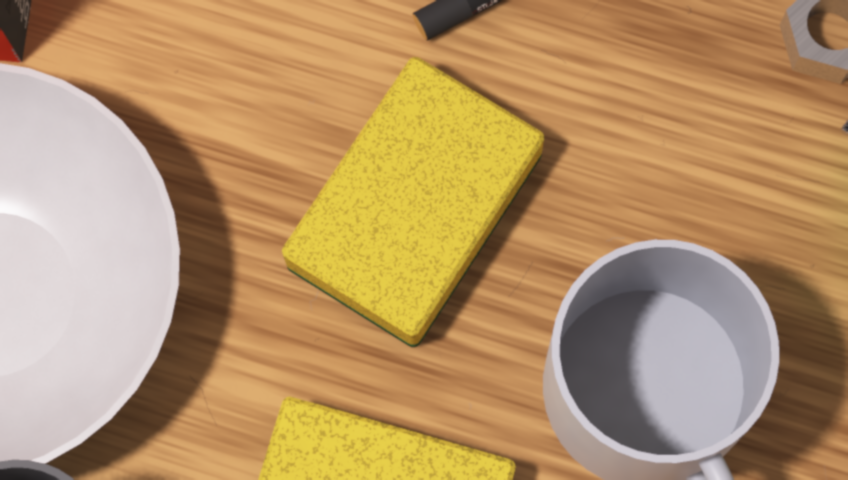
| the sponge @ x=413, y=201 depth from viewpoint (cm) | 90.3 |
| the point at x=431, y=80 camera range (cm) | 91.5 |
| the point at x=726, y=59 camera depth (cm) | 94.8 |
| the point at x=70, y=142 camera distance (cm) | 91.4 |
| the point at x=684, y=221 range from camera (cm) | 93.1 |
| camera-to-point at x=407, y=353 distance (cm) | 91.8 |
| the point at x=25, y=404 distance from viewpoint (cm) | 90.6 |
